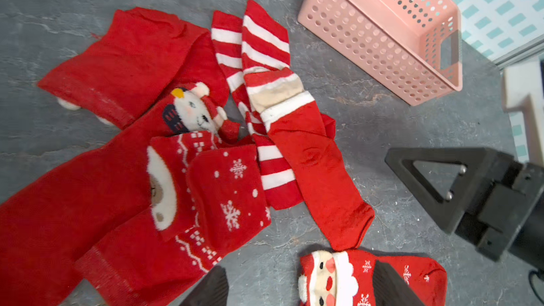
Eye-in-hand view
Operator: Up or down in my own frame, to aim at the Santa sock seen at (336, 280)? Reply in plain English.
Robot: Needs to go down.
Operator: left or right to line up w/ the snowflake sock seen at (223, 173)? Reply in plain English.
Robot: I'd say left.
Operator: Would the gripper still be short of the Santa sock seen at (336, 280) after advancing 4.9 cm in the direction it points?
Robot: Yes
Operator: Could you work out how far sideways the hand needs to shift to line up with the Santa sock seen at (336, 280)? No need to be exact. Reply in plain English.
Robot: It's 5 cm right.
